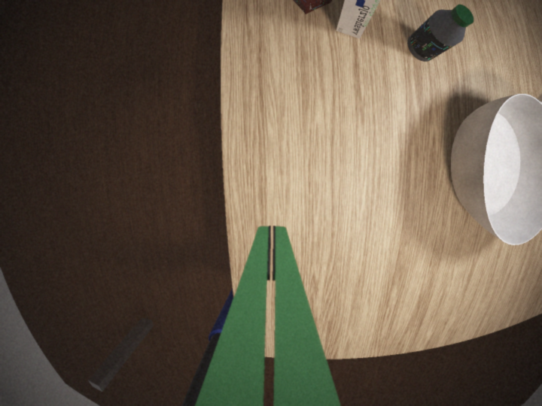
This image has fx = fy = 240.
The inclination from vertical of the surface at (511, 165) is 90 degrees.
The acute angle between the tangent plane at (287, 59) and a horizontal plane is 0 degrees.
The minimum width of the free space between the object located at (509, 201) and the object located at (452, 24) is 0.105 metres.
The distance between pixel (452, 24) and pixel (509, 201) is 0.379 metres.
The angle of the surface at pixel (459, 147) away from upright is 12 degrees.
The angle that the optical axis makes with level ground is 74 degrees.
